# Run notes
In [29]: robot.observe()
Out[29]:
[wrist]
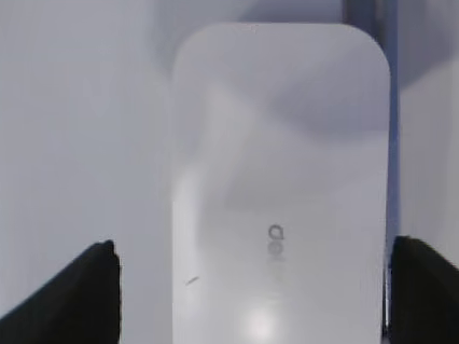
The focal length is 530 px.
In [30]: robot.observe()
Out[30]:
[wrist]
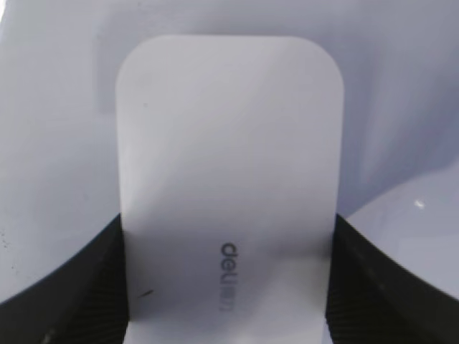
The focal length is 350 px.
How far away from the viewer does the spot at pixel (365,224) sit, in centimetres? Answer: about 13.0 centimetres
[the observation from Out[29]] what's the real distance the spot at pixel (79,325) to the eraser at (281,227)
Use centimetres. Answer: about 6.7 centimetres
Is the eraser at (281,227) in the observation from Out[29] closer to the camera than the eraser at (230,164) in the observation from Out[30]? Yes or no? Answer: no
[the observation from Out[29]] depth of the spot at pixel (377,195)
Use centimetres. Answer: about 14.4 centimetres
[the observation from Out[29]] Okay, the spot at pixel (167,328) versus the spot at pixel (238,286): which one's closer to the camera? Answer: the spot at pixel (238,286)
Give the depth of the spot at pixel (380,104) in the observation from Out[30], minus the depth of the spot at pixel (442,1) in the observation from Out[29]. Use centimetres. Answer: -5.7 centimetres
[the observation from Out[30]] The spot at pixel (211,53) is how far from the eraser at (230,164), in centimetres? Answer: about 3.0 centimetres
